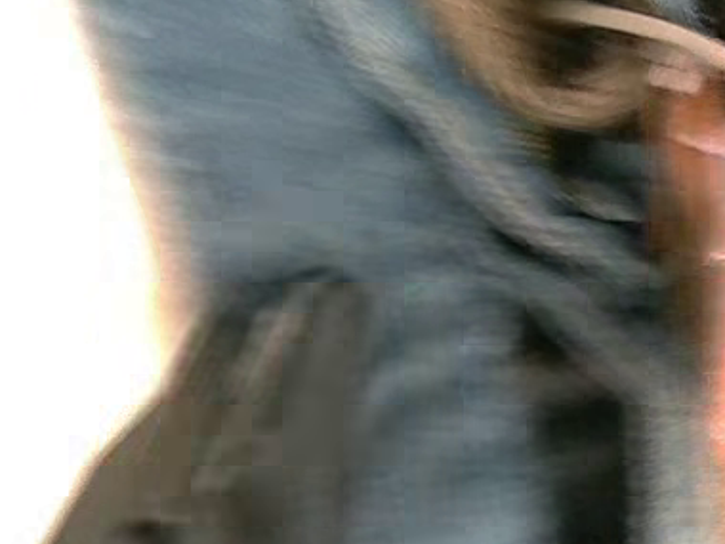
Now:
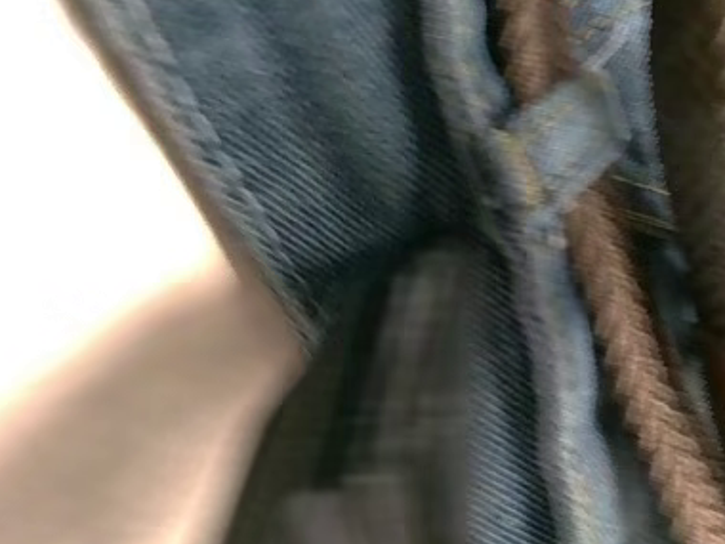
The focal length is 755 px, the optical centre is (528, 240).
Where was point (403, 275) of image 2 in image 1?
on the gripper
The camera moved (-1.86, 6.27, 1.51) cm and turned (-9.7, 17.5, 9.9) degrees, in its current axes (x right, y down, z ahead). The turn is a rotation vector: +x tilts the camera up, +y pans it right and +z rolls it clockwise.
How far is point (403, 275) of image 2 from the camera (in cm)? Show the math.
Same point in image 1: it moves with the camera, so can't triangulate
Estimated depth ≈ 8.2 cm
